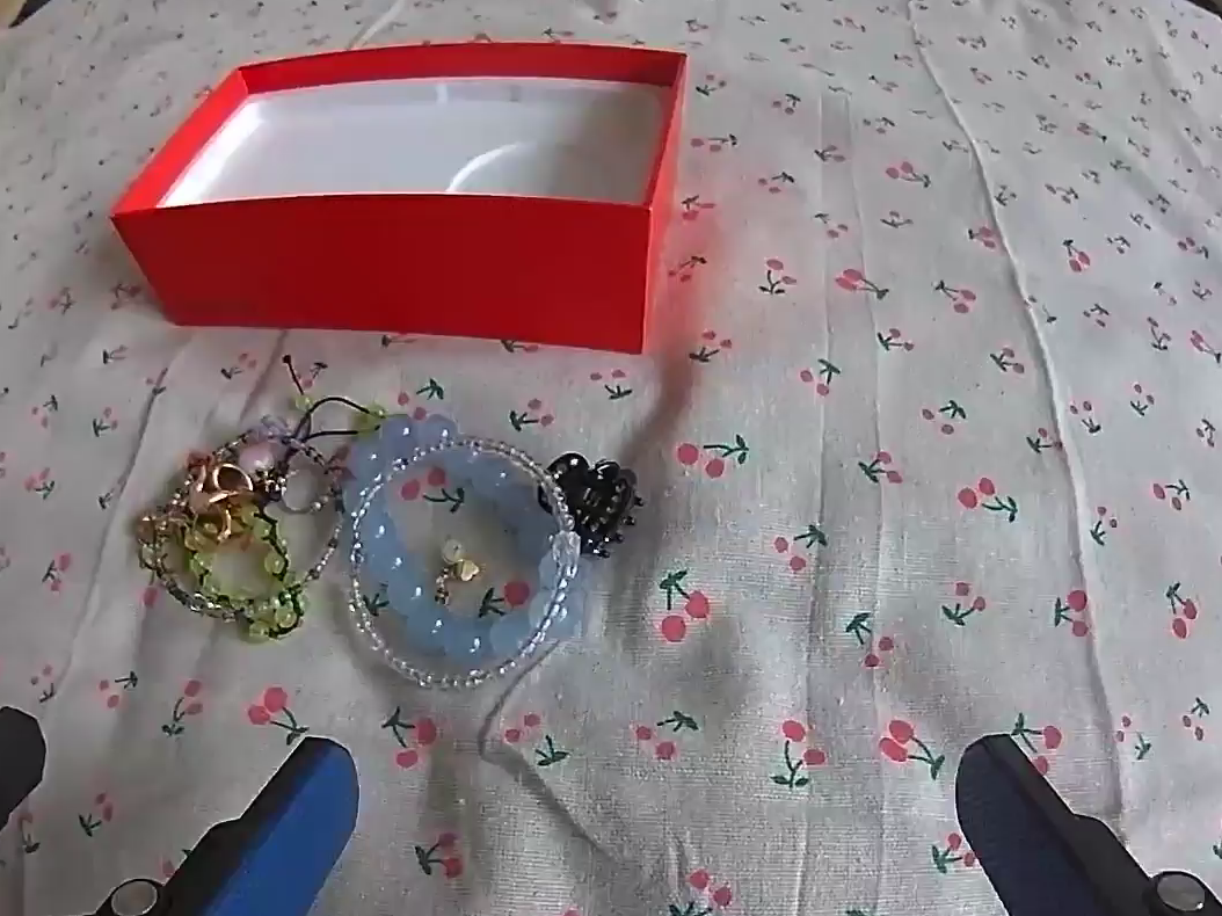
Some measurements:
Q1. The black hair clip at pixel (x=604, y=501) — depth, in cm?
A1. 17 centimeters

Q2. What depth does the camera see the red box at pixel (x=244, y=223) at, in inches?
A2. 7 inches

